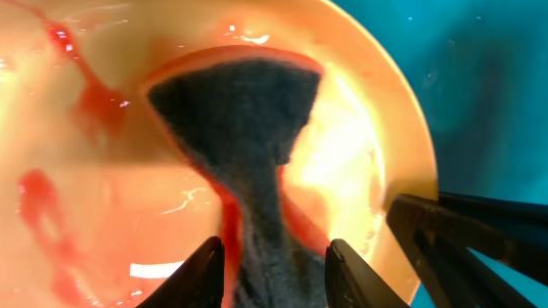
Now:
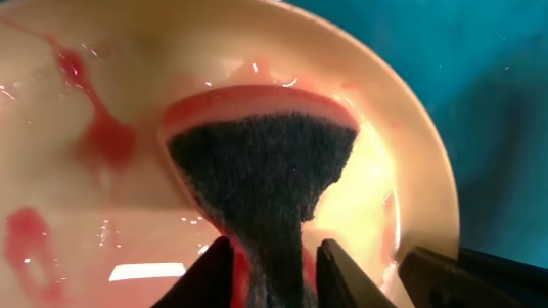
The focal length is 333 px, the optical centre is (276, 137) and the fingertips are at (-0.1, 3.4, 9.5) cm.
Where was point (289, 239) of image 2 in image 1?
[263, 174]
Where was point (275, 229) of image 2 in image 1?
[250, 165]
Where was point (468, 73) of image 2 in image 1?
[439, 24]
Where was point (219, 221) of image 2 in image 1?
[202, 165]
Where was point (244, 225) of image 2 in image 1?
[226, 167]
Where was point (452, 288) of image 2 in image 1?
[431, 224]
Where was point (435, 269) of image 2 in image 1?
[416, 211]
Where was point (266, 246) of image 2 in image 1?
[246, 183]
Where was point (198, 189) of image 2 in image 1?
[179, 135]
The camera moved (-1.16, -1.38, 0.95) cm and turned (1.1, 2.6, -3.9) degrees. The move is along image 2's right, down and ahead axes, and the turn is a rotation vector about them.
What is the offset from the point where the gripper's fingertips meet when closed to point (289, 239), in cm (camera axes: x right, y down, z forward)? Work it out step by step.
Same point in image 1: (263, 174)
Lens distortion: small
Corrected for the turn = (263, 174) rotated by (-1.1, -2.6, 3.9) degrees = (245, 179)
Parallax in y = 179 - 239 = -60 px
Pixels from centre = 179 - 137 = 42 px
Depth = (focal length * move down - pixels from centre * move ahead) / parallax = (333 * (-1.38) - 42 * 0.95) / (-60) = (-459.54 - 39.9) / (-60) = -499.44 / (-60) = 8.3 cm
Right of the camera = (x - centre x) * depth / focal length = (289 - 276) * 8.3 / 333 = 0.3 cm
Down from the camera = (y - centre y) * depth / focal length = (239 - 137) * 8.3 / 333 = 2.5 cm
Offset = (right, down, depth) - fingertips = (0.3, 2.5, 8.3) - (-0.1, 3.4, 9.5) = (0.4, -0.9, -1.2) cm
If I closed now, would that point be between the fingertips? maybe
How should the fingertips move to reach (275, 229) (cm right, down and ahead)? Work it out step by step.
Same point in image 1: (250, 165)
Lens distortion: small
Corrected for the turn = (250, 165) rotated by (-1.1, -2.6, 3.9) degrees = (233, 169)
Parallax in y = 169 - 229 = -60 px
Pixels from centre = 169 - 137 = 32 px
Depth = (focal length * move down - pixels from centre * move ahead) / parallax = (333 * (-1.38) - 32 * 0.95) / (-60) = (-459.54 - 30.4) / (-60) = -489.94 / (-60) = 8.2 cm
Right of the camera = (x - centre x) * depth / focal length = (275 - 276) * 8.2 / 333 = 0.0 cm
Down from the camera = (y - centre y) * depth / focal length = (229 - 137) * 8.2 / 333 = 2.3 cm
Offset = (right, down, depth) - fingertips = (0.0, 2.3, 8.2) - (-0.1, 3.4, 9.5) = (0.1, -1.1, -1.3) cm
If I closed now, would that point be between the fingertips? maybe
